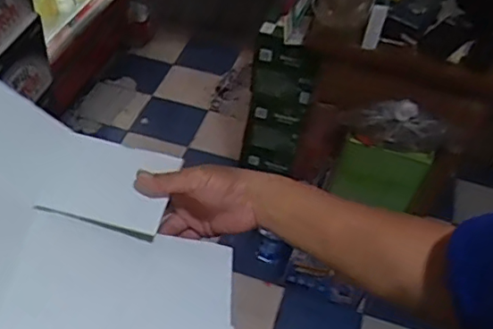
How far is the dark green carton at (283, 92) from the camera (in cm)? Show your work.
Edges: (278, 27), (259, 169)
Physical size ≈ 38.2 cm
Apparent size = sqrt((278 - 259)^2 + (169 - 27)^2) = 143 px
Focal length ≈ 550 px
Depth = focal length * physical size / apparent size = 550 * 38.2 / 143 = 146.9 cm
